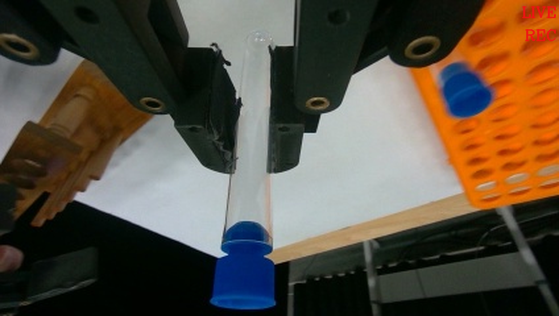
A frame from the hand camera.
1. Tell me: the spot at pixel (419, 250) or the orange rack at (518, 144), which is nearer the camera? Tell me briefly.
That would be the orange rack at (518, 144).
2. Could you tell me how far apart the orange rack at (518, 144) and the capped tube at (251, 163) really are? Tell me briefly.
Estimated: 235 mm.
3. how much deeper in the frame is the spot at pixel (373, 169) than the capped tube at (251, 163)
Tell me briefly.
It's 246 mm deeper.
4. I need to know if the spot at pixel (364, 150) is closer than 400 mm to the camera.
Yes.
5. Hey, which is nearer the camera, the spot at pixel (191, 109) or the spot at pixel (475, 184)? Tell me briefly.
It looks like the spot at pixel (191, 109) is nearer.
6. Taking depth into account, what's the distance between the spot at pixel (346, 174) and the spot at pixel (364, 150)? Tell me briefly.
It comes to 45 mm.
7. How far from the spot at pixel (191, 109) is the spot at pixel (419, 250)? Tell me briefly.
Approximately 2170 mm.
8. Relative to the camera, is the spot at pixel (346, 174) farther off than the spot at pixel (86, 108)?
Yes.
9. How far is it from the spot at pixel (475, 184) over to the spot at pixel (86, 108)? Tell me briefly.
I get 339 mm.
